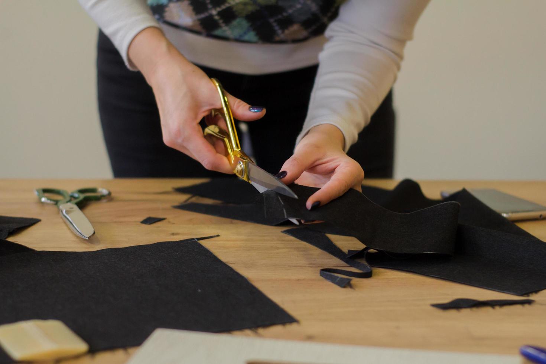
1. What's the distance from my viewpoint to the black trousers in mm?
1173 millimeters
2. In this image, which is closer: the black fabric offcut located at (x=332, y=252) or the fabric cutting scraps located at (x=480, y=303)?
the fabric cutting scraps
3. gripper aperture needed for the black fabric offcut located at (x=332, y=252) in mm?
34 millimeters
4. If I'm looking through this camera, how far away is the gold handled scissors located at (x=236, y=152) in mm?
828 millimeters
